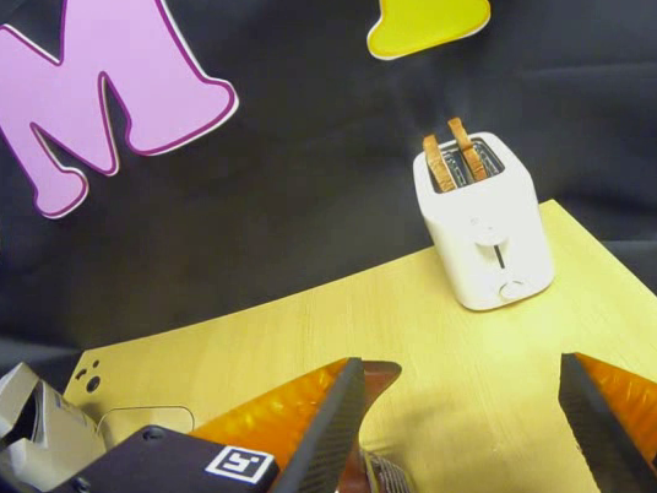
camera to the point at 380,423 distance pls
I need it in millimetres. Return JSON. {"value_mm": 389}
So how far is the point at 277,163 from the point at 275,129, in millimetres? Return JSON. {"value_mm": 54}
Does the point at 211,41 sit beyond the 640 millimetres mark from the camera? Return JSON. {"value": false}
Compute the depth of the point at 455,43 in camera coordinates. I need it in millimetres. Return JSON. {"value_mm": 394}
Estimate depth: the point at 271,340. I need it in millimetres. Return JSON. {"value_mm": 601}
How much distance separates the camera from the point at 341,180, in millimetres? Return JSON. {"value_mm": 523}
